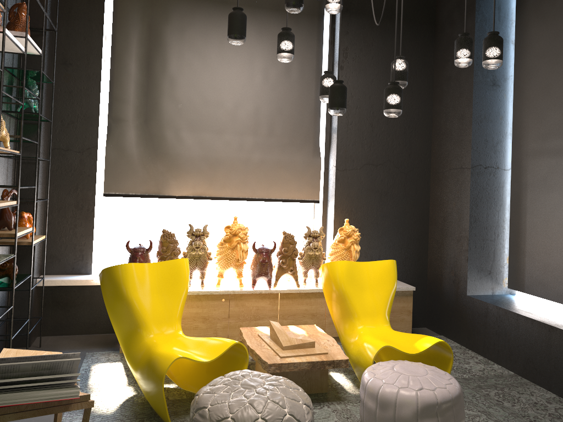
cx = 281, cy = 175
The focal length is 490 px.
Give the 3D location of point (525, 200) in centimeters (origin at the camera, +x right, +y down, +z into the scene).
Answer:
(227, 23, 452)

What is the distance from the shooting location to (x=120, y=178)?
4.66 meters

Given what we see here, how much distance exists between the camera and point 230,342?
3.17 meters

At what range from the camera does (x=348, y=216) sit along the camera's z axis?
5039mm

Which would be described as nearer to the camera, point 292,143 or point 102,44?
point 102,44

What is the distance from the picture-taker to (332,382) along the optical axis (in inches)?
143

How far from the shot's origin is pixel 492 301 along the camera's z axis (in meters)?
4.37

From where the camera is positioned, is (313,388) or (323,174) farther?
(323,174)

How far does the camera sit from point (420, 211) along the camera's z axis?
5.26m

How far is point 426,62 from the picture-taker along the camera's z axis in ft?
17.4

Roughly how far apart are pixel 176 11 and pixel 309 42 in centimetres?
141

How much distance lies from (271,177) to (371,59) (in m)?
1.63

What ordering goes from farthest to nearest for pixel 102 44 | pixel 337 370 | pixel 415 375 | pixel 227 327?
pixel 102 44 > pixel 227 327 > pixel 337 370 > pixel 415 375

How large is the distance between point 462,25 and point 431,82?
681 millimetres

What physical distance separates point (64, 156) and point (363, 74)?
306 centimetres

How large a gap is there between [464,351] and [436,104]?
252 cm

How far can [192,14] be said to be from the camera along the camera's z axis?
15.9 feet

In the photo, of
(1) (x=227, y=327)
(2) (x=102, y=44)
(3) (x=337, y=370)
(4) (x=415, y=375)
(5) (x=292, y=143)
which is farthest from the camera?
(5) (x=292, y=143)

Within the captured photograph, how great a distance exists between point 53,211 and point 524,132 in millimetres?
4462

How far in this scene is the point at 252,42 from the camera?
502cm

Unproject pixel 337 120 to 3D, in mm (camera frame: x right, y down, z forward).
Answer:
(582, -570, 5020)

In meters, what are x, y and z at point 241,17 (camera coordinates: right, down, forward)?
(-0.26, -1.02, 3.15)

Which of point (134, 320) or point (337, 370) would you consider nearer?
point (134, 320)
